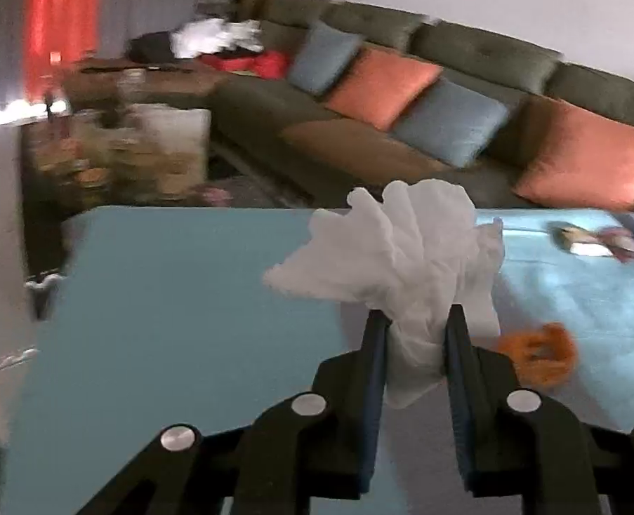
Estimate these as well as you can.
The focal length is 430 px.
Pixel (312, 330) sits 0.3 m from the camera.
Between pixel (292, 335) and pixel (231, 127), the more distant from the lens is pixel (231, 127).
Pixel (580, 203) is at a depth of 1.2 m.
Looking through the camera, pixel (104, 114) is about 1.4 m away.
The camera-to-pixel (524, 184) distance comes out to 1.3 m.
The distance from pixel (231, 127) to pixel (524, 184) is 1.4 m.
